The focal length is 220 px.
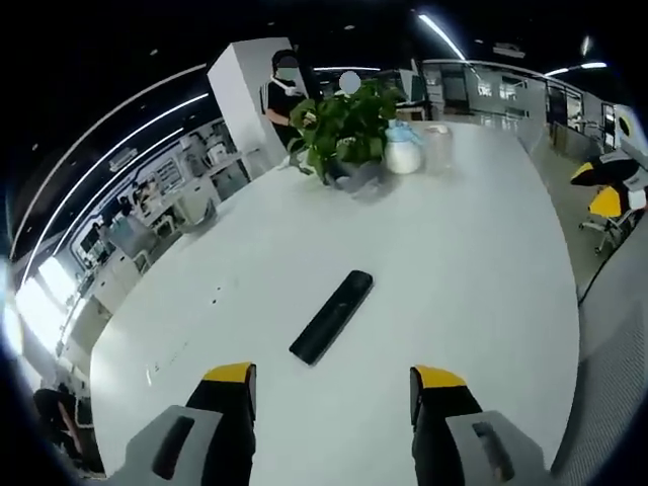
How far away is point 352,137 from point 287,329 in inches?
18.83

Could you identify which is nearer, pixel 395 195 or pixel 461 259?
pixel 461 259

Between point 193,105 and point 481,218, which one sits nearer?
point 481,218

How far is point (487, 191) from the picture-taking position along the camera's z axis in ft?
1.302

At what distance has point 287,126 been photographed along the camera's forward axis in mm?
1275

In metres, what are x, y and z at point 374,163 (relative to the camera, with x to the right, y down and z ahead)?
(0.094, -0.227, 0.466)

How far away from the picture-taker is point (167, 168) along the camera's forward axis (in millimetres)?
3599

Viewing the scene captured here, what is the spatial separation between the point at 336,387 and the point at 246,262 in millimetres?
329

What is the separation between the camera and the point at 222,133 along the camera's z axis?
3939 millimetres

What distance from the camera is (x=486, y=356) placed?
18.0 cm

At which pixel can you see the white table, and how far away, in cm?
(475,253), 29.0 cm

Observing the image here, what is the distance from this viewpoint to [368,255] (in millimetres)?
354

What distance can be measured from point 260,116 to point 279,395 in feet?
9.761

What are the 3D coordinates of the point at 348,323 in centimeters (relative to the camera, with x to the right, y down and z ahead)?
(1.9, 8.5, 27.3)

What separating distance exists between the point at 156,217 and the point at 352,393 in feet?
8.858

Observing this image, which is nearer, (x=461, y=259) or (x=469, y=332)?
(x=469, y=332)

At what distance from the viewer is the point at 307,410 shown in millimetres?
198

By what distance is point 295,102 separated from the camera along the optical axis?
1222 mm
